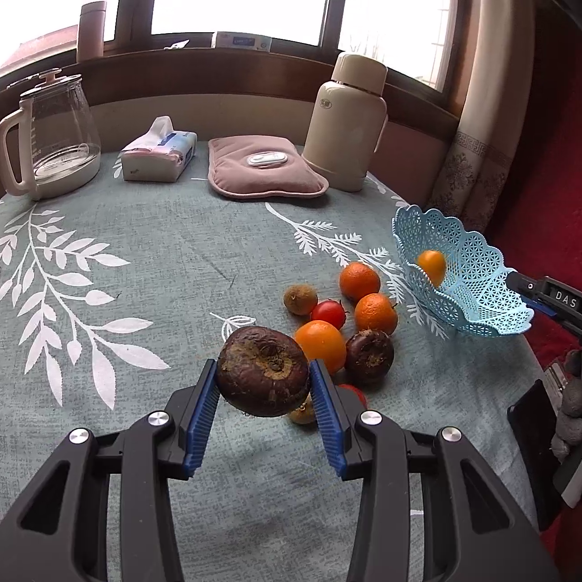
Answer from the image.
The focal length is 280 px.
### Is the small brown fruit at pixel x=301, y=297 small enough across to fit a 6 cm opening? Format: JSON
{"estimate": true}

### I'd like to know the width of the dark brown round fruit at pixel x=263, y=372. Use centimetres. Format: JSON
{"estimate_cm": 3.9}

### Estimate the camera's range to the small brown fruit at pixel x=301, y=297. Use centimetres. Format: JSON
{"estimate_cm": 22.3}

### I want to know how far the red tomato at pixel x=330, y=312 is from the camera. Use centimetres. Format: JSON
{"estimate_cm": 21.6}

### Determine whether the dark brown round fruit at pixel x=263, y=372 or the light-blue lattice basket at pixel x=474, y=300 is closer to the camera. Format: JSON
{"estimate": "dark brown round fruit"}

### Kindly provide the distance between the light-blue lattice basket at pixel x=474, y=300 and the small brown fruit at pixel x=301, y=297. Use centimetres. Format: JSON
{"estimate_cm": 26.1}

